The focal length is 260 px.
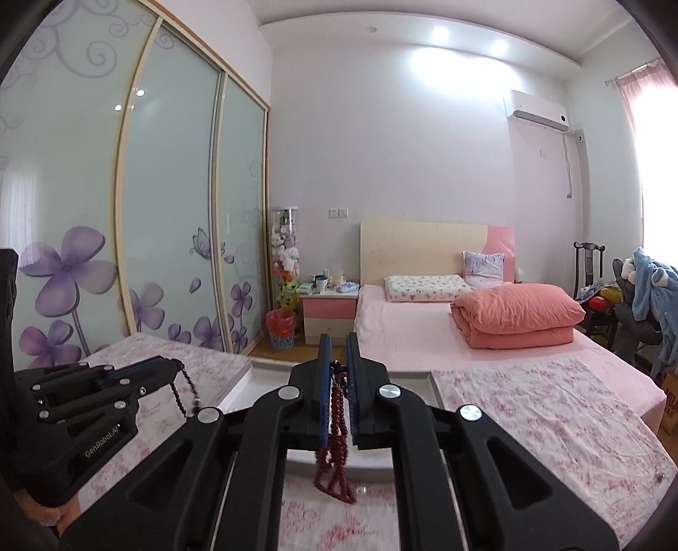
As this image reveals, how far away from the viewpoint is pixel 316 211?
2.327 m

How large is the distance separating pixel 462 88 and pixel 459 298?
83.36 inches

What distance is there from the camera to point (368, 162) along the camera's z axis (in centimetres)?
218.5

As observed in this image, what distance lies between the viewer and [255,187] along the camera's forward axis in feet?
7.013

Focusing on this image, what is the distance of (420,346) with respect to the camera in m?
1.192

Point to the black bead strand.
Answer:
(185,391)

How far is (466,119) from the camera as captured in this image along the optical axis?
1.969 m

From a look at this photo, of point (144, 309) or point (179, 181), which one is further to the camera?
point (179, 181)

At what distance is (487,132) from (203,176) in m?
2.486

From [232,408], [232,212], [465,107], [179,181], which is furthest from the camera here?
[465,107]

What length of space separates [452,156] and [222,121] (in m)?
1.950

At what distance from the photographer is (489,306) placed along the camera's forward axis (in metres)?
1.097

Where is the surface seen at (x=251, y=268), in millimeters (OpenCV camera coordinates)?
(-737, -57, 2114)

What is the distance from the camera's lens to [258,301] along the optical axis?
224.8 cm

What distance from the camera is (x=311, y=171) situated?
2.266 metres

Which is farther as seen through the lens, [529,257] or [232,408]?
[529,257]

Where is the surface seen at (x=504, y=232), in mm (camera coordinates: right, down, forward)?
(1543, -394, 2061)

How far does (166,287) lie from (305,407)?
139.5cm
